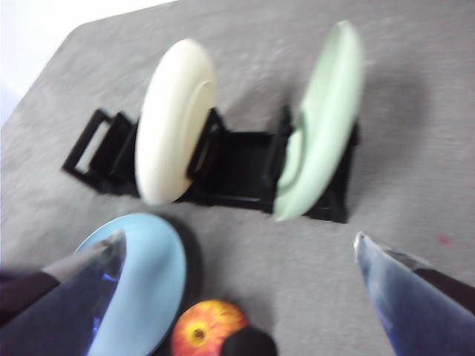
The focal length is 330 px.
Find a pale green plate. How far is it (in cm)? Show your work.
Pixel: (319, 139)
Edges: (290, 218), (356, 32)
Span in pixels = √((356 - 290)² + (218 - 32)²) = 197 px
Physical span ≈ 15.8 cm
Distance = focal length · physical span / span in pixels = 330 · 15.8 / 197 = 26.5 cm
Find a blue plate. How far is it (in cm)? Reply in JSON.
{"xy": [142, 309], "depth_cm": 41.1}
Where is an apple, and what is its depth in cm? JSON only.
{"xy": [202, 329], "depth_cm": 30.7}
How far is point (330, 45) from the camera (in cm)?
33.4
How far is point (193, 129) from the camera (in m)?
0.385
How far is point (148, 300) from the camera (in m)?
0.414
